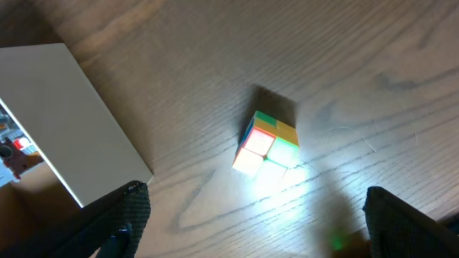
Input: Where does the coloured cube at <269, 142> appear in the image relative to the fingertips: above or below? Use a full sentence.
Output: The coloured cube at <269, 142> appears above the fingertips in the image.
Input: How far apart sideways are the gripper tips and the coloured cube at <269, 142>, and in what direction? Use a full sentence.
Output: Lining my fingers up with the coloured cube at <269, 142> takes a sideways move of 0.5 in to the right.
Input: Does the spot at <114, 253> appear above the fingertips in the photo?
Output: No.
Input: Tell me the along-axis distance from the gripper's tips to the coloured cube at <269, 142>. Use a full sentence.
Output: To be level with the coloured cube at <269, 142>, the gripper must still advance 6.0 in.
